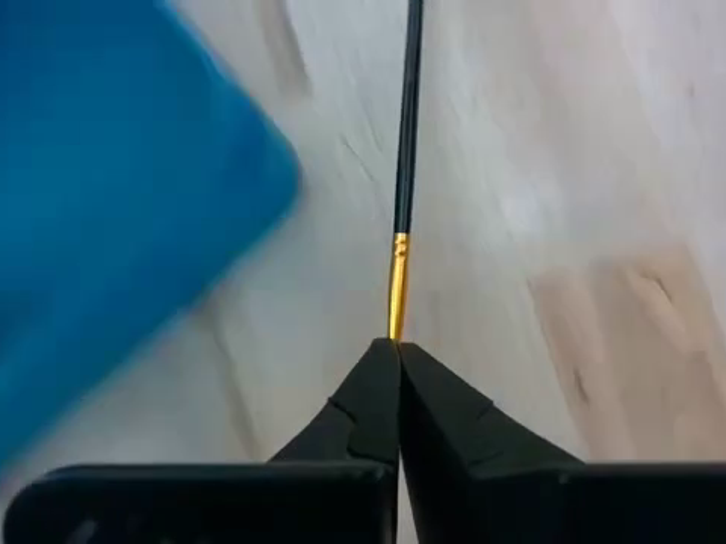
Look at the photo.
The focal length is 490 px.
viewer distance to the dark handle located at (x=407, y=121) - 15.2 centimeters
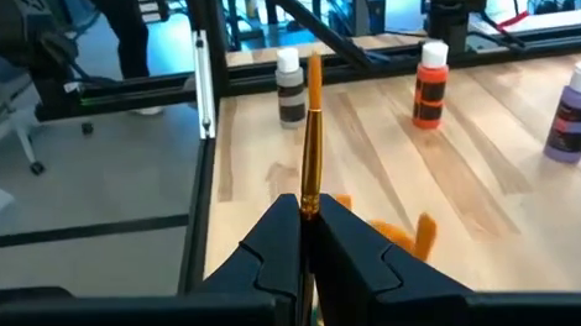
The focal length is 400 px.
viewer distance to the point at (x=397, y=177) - 42.5 centimeters
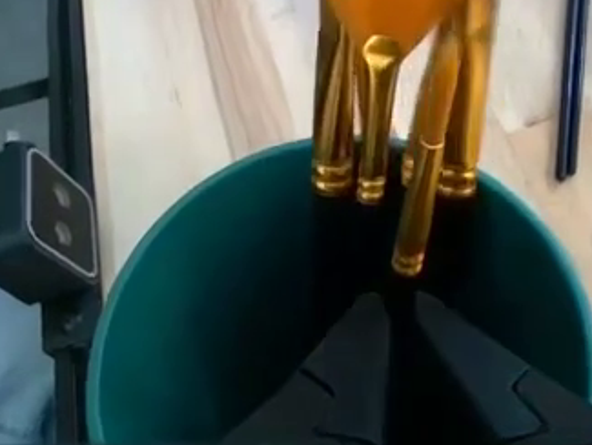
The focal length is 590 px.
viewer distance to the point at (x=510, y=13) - 29.2 centimeters
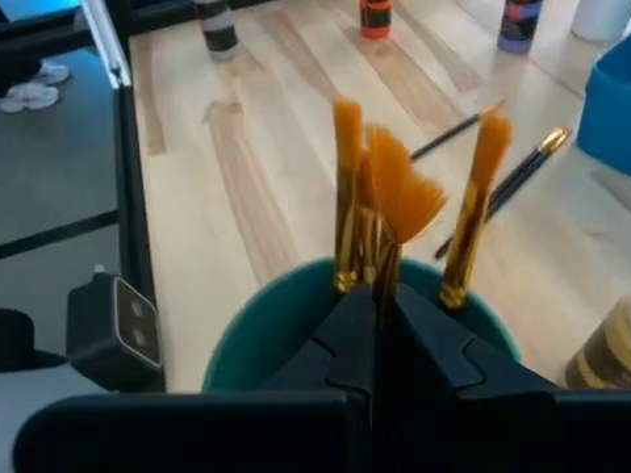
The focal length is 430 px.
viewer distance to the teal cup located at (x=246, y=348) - 13.3 centimeters
